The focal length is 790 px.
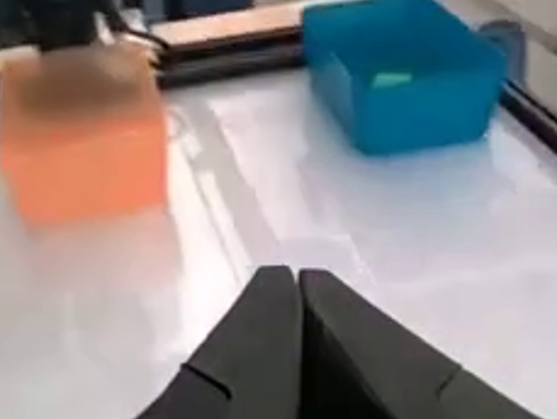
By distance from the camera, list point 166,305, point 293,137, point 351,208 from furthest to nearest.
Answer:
point 293,137 > point 351,208 > point 166,305

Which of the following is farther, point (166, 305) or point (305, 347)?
point (166, 305)

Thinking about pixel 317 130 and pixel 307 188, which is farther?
pixel 317 130

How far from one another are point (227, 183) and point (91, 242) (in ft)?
0.389

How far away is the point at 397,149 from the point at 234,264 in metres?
0.183

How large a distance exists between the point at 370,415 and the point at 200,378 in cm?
1.6

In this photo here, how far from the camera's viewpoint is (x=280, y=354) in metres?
0.079

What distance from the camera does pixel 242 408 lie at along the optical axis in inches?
2.66

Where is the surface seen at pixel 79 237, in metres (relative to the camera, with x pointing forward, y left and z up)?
(0.567, 0.146, -0.020)

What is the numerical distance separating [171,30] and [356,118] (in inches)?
14.11

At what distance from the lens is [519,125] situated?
2.187 feet

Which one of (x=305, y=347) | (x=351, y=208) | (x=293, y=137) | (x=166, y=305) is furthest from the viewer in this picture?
(x=293, y=137)

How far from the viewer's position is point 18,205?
56.4cm

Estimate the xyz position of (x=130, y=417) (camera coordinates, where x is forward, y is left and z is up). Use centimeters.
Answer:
(42.6, 8.1, -11.2)

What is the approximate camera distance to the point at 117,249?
1.808 feet

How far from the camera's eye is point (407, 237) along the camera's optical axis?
55.0 centimetres

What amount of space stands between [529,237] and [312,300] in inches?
18.84

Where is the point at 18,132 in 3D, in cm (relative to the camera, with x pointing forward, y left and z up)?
(56.1, 19.0, 5.6)

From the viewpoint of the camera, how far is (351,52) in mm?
769

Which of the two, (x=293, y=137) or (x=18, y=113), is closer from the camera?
(x=18, y=113)

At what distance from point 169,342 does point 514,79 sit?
414 millimetres

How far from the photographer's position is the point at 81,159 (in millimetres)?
555

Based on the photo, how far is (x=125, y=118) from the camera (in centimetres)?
57.1
